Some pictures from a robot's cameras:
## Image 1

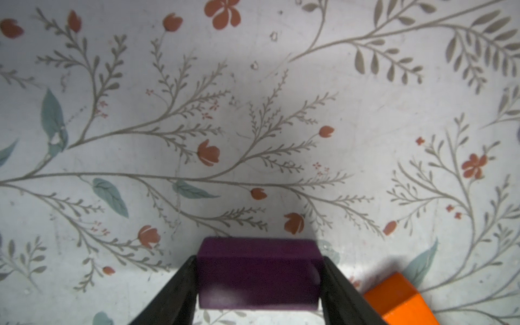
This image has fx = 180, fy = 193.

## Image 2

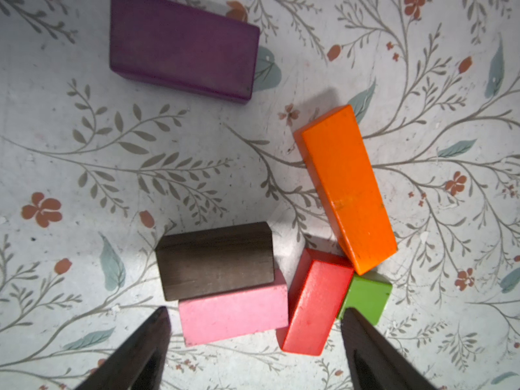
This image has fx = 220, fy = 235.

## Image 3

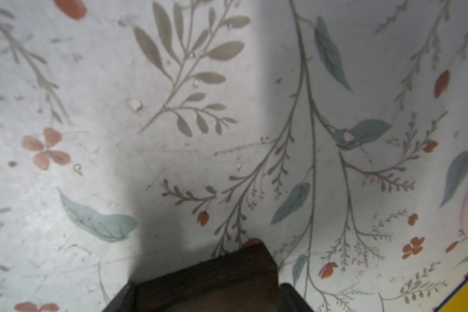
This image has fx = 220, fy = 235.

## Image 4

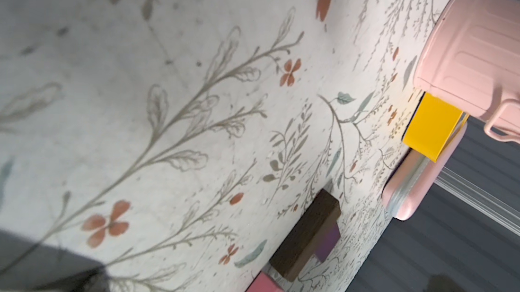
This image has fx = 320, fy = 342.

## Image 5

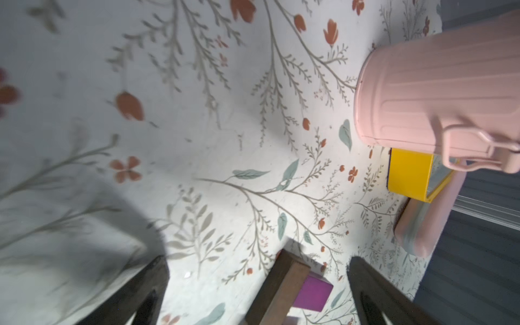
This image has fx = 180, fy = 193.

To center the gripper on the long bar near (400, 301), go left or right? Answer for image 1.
right
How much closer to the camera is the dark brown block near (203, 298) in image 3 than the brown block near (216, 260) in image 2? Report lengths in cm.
2.9cm
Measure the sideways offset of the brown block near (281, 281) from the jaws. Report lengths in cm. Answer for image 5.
1.7cm to the right
